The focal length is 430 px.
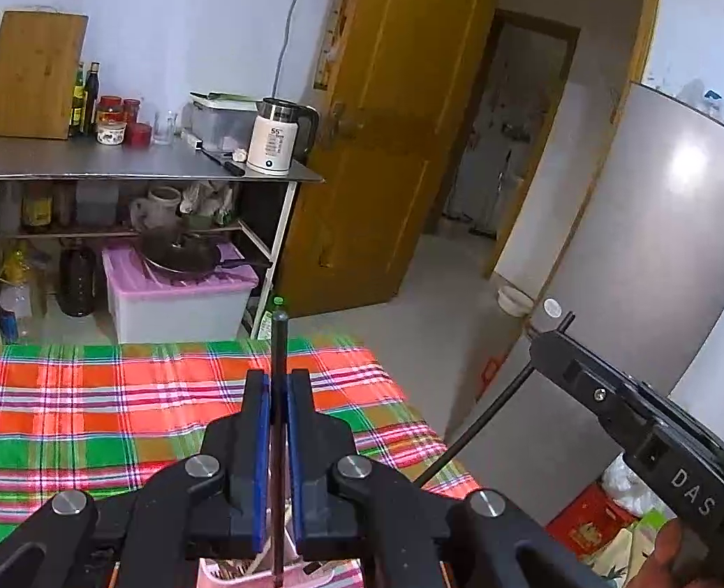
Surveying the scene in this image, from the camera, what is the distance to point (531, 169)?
2.814 metres

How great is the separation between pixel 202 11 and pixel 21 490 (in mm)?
1570

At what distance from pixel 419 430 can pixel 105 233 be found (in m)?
1.268

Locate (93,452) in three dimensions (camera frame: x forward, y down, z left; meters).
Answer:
(0.368, 0.176, 0.275)

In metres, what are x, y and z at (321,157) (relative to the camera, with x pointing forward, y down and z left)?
(1.534, -0.506, 0.141)

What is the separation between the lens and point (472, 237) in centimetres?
392.7

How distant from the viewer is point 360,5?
1.261m

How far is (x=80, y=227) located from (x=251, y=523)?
1545 mm

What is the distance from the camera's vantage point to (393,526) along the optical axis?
6.6 centimetres

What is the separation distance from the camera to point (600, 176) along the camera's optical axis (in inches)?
38.91

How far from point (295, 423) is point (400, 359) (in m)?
1.908

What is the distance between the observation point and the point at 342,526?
0.070 metres

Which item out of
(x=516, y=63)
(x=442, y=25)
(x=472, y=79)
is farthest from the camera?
(x=516, y=63)

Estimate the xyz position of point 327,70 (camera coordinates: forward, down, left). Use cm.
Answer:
(146.7, -84.2, 10.2)

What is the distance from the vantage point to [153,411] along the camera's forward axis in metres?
0.460

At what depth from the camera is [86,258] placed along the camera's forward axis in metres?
1.347

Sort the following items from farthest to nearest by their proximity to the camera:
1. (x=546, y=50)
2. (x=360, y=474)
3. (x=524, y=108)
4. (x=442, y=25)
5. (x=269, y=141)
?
(x=524, y=108)
(x=546, y=50)
(x=442, y=25)
(x=269, y=141)
(x=360, y=474)

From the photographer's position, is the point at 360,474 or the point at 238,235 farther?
the point at 238,235

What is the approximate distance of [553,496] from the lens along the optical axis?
3.792ft

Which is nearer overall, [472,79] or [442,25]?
[442,25]

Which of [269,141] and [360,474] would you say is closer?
[360,474]

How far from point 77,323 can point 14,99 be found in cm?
88.7

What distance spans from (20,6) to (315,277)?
1615 mm
